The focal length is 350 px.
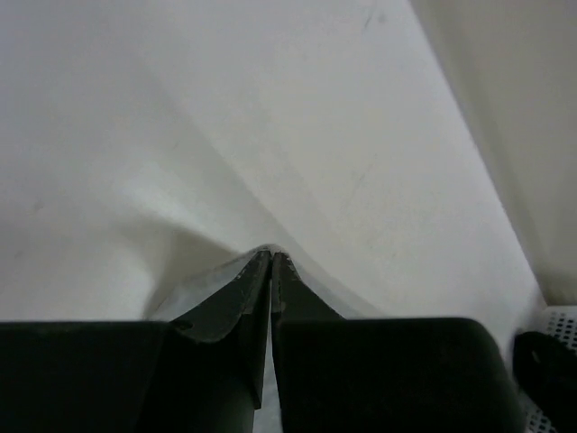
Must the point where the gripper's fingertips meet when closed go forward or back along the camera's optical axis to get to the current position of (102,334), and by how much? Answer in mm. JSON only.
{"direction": "back", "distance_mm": 116}

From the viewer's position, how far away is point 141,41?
0.634 ft

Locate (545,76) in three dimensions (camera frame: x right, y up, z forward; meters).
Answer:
(0.271, 0.149, 0.357)

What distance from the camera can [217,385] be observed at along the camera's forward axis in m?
0.054

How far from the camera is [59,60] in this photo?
171 mm

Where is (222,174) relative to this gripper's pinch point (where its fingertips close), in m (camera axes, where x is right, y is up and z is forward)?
(-0.034, 0.047, 0.080)

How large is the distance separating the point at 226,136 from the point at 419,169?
0.227 meters

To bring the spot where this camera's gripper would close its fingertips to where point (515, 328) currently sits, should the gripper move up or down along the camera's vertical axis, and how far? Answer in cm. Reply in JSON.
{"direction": "down", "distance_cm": 16.2}

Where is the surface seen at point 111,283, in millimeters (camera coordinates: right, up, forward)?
(-94, -34, 193)

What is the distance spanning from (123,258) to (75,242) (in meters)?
0.026

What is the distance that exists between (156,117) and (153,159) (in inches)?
0.94

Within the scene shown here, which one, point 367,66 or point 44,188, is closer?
point 44,188

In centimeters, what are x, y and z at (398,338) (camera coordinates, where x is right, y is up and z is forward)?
(1.1, -1.1, 3.2)

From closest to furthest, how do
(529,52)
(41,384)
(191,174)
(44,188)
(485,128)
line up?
(41,384)
(44,188)
(191,174)
(529,52)
(485,128)

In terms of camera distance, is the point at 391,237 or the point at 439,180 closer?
the point at 391,237

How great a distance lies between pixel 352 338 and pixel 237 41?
238 mm

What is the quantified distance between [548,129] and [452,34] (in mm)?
162

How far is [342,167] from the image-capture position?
0.974ft

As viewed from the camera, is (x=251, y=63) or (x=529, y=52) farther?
(x=529, y=52)

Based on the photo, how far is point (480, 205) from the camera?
1.516 ft

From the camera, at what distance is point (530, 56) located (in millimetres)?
349

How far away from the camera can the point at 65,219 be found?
0.583ft

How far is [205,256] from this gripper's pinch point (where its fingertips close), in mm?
89

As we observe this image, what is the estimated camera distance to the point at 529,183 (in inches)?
19.07

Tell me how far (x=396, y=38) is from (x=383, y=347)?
1.190 feet

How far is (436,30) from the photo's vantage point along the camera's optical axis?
1.202ft

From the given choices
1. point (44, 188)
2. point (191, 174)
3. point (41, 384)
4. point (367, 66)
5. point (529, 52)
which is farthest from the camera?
point (529, 52)
